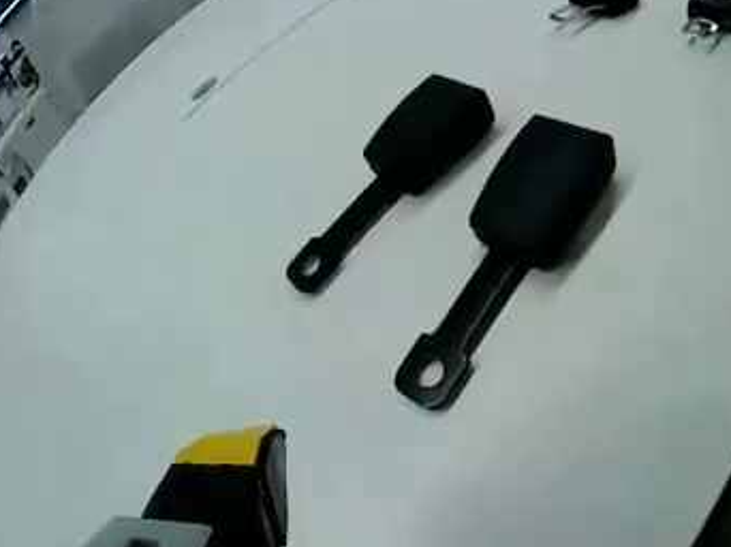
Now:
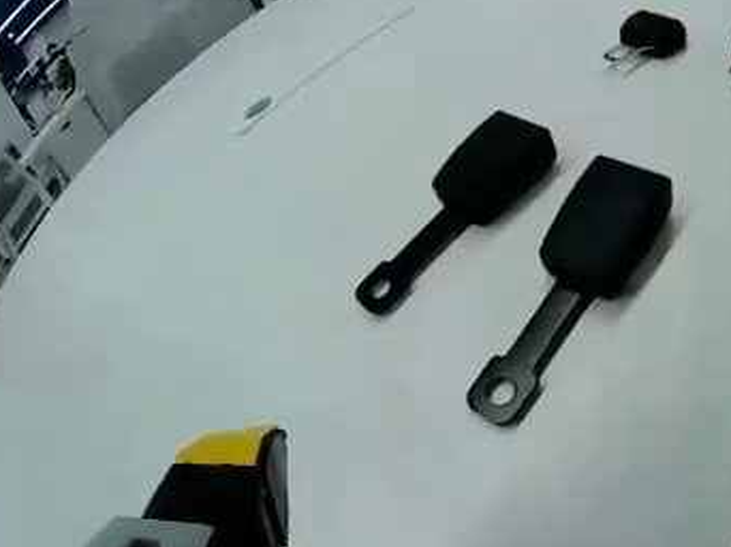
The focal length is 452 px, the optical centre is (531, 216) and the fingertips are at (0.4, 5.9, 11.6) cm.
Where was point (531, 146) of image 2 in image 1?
[466, 108]
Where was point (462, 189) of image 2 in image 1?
[395, 157]
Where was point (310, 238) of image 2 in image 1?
[248, 217]
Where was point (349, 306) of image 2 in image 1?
[281, 286]
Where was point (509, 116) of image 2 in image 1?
[445, 79]
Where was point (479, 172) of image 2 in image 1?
[413, 138]
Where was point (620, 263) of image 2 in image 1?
[558, 230]
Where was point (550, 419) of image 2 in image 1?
[483, 402]
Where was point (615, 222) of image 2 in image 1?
[553, 186]
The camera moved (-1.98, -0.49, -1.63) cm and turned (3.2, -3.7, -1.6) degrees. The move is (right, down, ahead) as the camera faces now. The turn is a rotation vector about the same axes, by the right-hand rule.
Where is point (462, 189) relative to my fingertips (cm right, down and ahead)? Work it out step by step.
Match in image 1: (395, 157)
Lens distortion: too large to triangulate
Depth by eye ≈ 26.7 cm
Right of the camera = (x − centre x) × depth / focal length = (462 − 531) × 26.7 / 452 = -4.1 cm
Down from the camera = (y − centre y) × depth / focal length = (189 − 216) × 26.7 / 452 = -1.6 cm
Offset = (right, down, depth) − fingertips = (-4.1, -1.6, 26.7) − (0.4, 5.9, 11.6) = (-4.5, -7.5, 15.1) cm
Would closing now pinch that exact spot? no
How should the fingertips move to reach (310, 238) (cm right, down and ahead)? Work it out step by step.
Match in image 1: (248, 217)
Lens distortion: too large to triangulate
Depth by eye ≈ 28.8 cm
Right of the camera ≈ -15.4 cm
Down from the camera ≈ 1.5 cm
Offset = (right, down, depth) − fingertips = (-15.4, 1.5, 28.8) − (0.4, 5.9, 11.6) = (-15.8, -4.4, 17.2) cm
Would closing now pinch that exact spot? no
